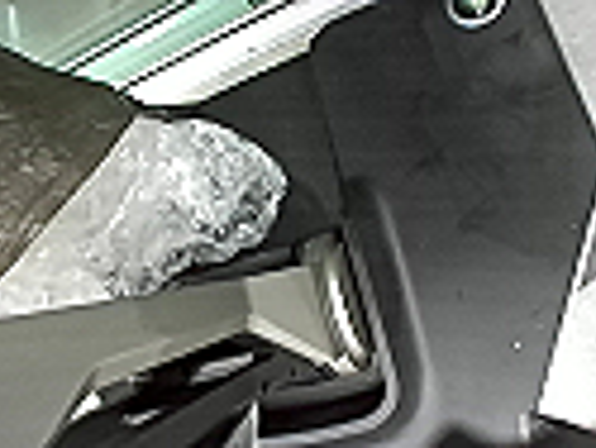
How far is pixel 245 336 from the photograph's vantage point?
0.257 meters

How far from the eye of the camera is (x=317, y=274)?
1.023 feet

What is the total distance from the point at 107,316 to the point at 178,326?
1.50 inches

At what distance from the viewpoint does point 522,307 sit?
33.7cm

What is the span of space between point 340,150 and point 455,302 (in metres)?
0.179

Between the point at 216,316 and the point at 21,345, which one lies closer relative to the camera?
the point at 21,345

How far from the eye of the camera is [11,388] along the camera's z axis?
5.03 inches

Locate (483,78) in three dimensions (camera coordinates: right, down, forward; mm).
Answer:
(170, -133, 381)

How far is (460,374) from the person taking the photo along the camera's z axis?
13.57 inches

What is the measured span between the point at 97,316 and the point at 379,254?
0.883 feet

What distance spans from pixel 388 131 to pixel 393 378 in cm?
22.5

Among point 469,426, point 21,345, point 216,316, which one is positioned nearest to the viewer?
point 21,345

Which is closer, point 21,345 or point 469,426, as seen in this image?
point 21,345

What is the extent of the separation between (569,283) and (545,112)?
14.7 cm

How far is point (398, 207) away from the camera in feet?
1.281

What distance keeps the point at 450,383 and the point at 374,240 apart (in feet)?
0.449

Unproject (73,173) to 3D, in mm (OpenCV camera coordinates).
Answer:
(-154, -35, 312)

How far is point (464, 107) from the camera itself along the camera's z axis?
1.259 ft

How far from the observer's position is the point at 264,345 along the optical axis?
27.0cm

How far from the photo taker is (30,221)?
291mm

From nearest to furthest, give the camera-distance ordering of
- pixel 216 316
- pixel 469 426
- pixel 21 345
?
pixel 21 345, pixel 216 316, pixel 469 426

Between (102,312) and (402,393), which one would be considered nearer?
(102,312)

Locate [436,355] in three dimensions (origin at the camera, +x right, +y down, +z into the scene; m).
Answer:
(0.116, 0.111, 0.354)
